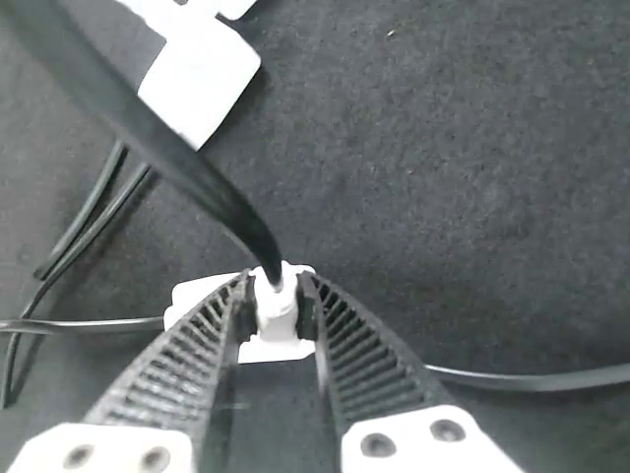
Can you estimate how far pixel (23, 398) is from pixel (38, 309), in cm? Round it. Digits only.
4

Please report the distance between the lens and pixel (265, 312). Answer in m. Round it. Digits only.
0.12

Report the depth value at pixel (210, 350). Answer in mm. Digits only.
96

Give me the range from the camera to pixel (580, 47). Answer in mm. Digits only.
136

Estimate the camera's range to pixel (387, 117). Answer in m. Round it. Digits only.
0.15

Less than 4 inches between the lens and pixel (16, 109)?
no

